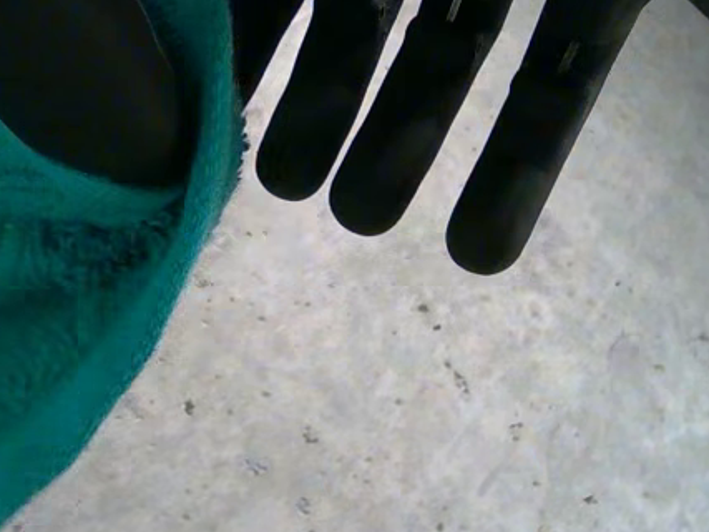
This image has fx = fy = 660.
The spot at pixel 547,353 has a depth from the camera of 0.73 m.
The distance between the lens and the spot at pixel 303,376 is 0.58 m.
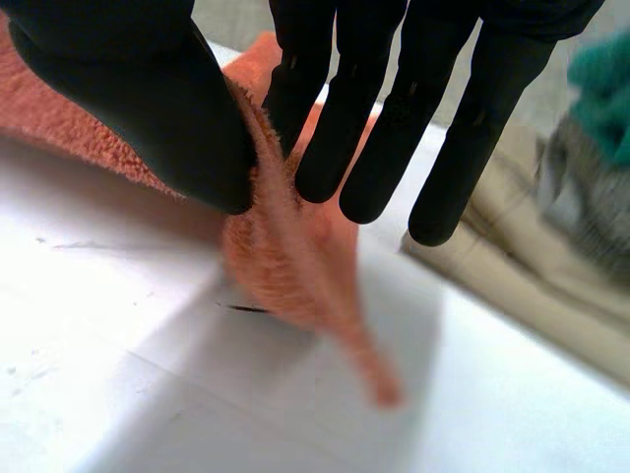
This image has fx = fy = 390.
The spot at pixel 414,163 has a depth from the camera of 0.36 m.
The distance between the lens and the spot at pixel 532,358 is 0.17 m.
